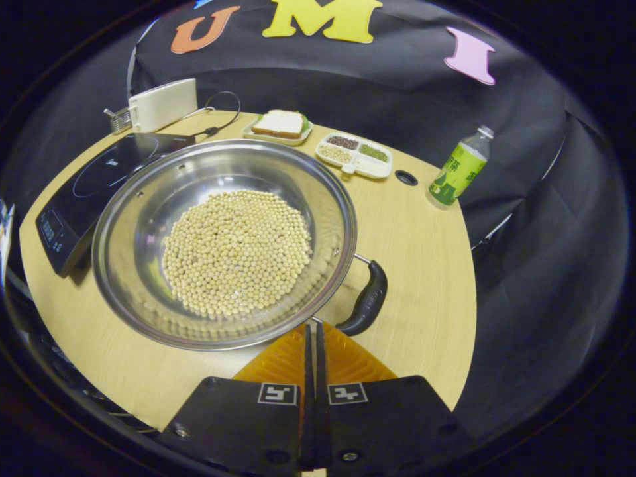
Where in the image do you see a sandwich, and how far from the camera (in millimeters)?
(279, 126), 412 millimeters

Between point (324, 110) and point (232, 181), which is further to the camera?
point (324, 110)

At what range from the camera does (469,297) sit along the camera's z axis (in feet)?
0.85

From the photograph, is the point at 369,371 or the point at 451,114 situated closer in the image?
the point at 369,371

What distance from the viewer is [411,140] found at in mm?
593

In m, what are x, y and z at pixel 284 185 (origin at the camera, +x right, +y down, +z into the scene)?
(-0.042, -0.076, 0.258)

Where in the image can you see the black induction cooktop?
(84,192)

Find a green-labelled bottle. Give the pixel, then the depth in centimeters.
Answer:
(457, 169), 30.7 centimeters

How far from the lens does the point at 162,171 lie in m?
0.20

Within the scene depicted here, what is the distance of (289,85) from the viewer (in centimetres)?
52.2

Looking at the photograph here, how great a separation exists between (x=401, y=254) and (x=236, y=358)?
0.25 metres

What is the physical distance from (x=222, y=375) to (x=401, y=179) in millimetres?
482

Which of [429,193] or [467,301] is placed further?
[429,193]

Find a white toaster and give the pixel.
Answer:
(163, 105)

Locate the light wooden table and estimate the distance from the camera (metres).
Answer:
(414, 264), 0.279 metres

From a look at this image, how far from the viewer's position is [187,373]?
0.450ft

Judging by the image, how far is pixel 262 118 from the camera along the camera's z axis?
0.43 m

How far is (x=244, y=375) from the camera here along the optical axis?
76 mm

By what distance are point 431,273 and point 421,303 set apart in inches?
2.38

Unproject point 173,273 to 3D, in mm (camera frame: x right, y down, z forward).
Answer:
(-153, 41, 187)

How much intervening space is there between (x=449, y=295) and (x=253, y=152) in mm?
347

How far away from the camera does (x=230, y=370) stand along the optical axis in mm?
153
